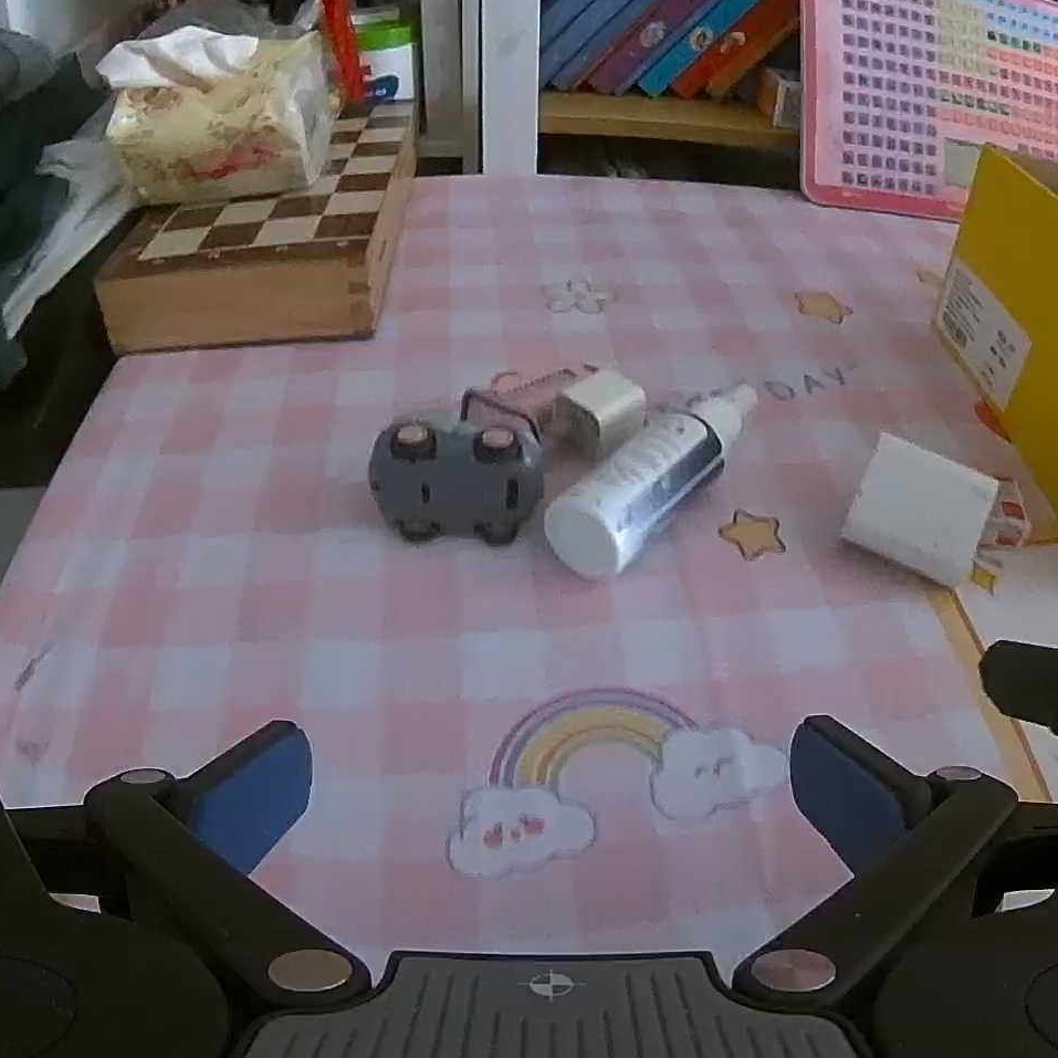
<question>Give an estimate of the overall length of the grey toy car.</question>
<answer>2.4 inches.</answer>
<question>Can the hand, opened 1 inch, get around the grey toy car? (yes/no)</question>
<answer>No.</answer>
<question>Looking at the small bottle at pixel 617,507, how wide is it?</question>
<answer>1.1 inches.</answer>
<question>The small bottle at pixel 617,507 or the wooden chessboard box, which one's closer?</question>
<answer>The small bottle.</answer>
